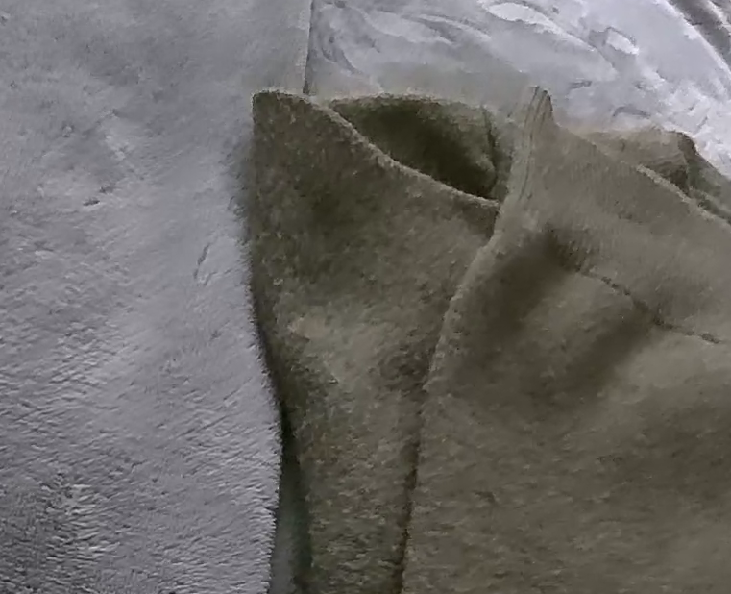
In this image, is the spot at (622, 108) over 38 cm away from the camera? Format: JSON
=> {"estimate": false}
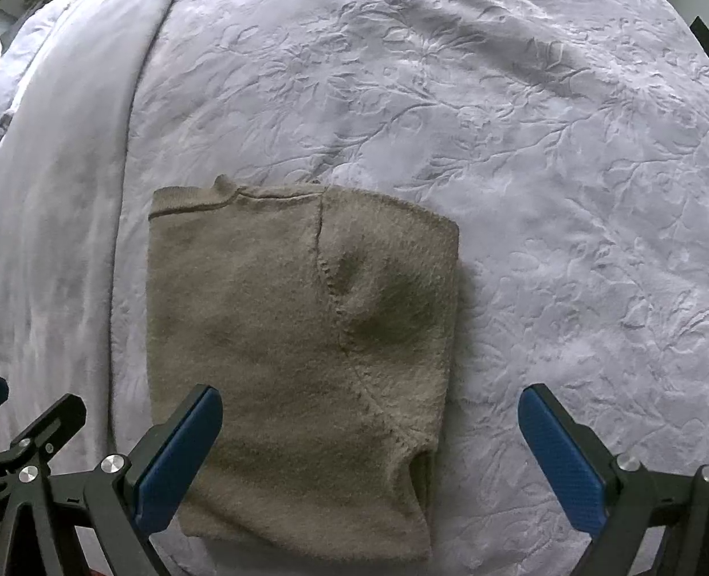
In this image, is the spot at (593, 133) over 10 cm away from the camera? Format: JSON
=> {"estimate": true}
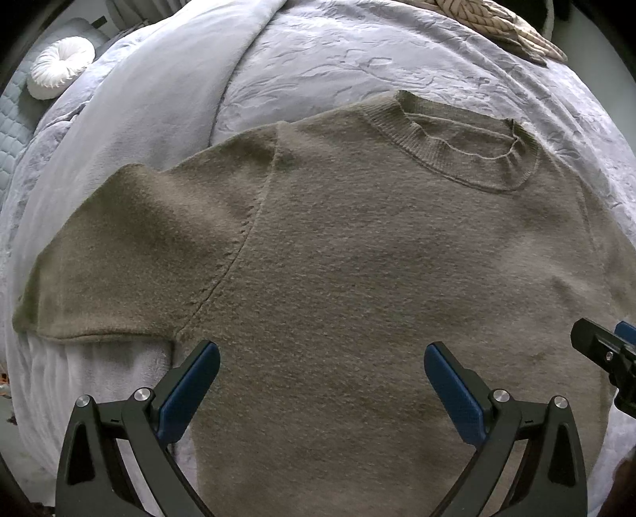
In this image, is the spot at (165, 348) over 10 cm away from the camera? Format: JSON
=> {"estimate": true}
